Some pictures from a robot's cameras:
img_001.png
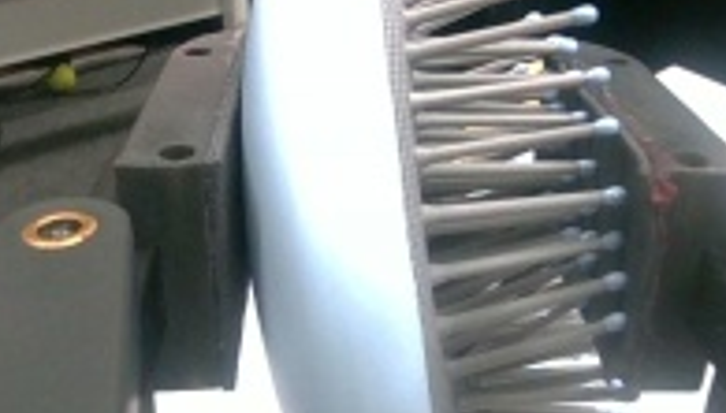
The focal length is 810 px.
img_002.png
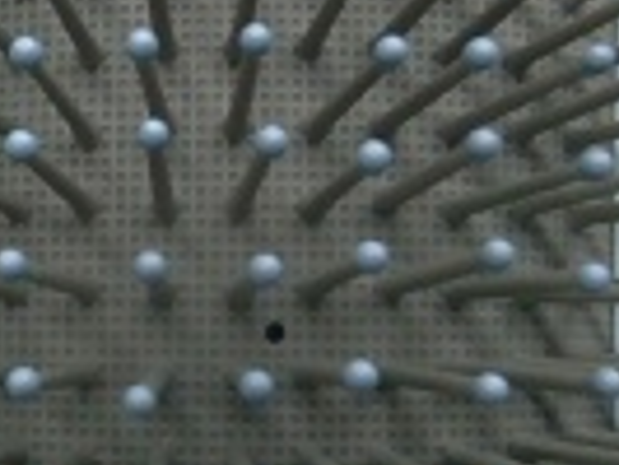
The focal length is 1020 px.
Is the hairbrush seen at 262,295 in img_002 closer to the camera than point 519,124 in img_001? Yes.
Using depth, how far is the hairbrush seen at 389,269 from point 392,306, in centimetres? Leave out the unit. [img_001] 0.4
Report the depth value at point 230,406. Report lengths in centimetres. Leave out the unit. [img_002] 8.1
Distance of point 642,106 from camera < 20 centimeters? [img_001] Yes.
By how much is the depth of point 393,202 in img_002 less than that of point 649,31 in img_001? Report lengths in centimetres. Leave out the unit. 132.6
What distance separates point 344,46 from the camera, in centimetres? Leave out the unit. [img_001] 8.7
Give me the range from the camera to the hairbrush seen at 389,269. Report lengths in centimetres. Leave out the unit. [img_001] 8.0
